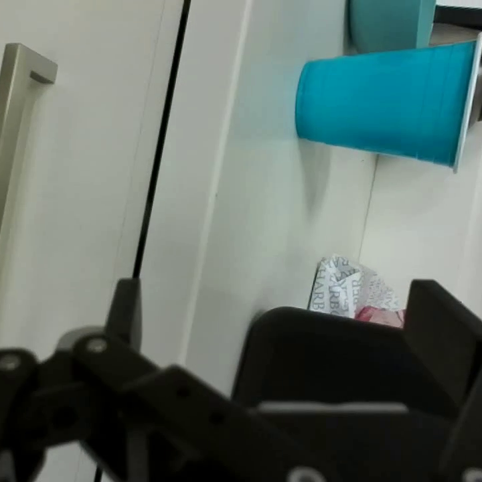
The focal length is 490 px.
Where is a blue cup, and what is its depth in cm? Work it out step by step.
Location: (382, 102)
Edges: (301, 73), (470, 101)
Apparent size = √((470 - 301)² + (101 - 73)²) = 171 px
Real size ≈ 12.3 cm
Depth = focal length · real size / apparent size = 490 · 12.3 / 171 = 35.2 cm
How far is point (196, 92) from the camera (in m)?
0.29
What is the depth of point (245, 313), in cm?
36.8
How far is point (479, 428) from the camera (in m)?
0.08
